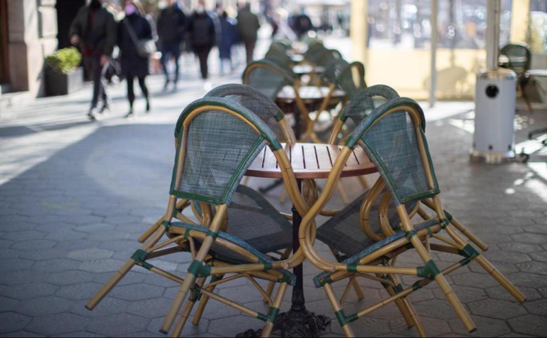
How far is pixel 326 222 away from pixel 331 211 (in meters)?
0.25

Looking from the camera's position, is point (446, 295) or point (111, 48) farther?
point (111, 48)

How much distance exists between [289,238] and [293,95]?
3.52m

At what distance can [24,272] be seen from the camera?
182 inches

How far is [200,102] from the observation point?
10.8 feet

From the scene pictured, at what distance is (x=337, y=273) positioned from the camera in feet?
10.7

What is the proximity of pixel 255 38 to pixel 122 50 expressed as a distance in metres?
8.00

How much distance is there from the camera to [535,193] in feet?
22.1

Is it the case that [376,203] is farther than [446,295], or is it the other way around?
[376,203]

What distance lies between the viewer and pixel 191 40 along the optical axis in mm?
16438

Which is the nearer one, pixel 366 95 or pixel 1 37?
pixel 366 95

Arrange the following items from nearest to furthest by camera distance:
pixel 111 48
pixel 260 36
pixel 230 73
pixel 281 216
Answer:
pixel 281 216, pixel 111 48, pixel 230 73, pixel 260 36

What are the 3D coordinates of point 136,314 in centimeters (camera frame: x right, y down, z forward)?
(-71, 75, 398)

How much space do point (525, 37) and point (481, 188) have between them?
6605 mm

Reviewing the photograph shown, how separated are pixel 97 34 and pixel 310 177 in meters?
8.10

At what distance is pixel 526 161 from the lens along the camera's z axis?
8.06m

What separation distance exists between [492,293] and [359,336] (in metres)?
0.97

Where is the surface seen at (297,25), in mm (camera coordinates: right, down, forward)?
(751, -4434, 23781)

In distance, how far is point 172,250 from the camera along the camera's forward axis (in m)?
3.54

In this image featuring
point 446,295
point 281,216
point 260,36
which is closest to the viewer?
point 446,295

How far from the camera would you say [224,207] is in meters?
3.28

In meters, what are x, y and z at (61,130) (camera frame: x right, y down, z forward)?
(-2.78, -0.51, 10.06)

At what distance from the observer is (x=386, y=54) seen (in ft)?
45.1
